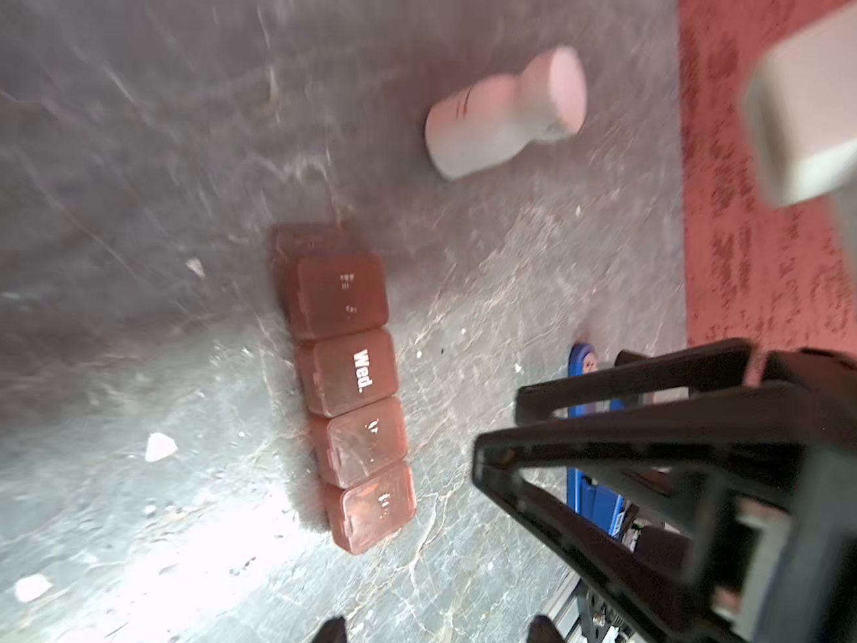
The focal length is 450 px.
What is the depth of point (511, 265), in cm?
29.4
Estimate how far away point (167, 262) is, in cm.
15.1
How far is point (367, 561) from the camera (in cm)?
22.2
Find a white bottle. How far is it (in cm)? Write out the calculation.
Pixel: (509, 113)
Edge pixels: (426, 145), (585, 83)
Size in pixels = sqrt((585 - 426)^2 + (145 - 83)^2) = 171 px
Real size ≈ 7.7 cm
Depth = focal length * real size / size in pixels = 450 * 7.7 / 171 = 20.3 cm
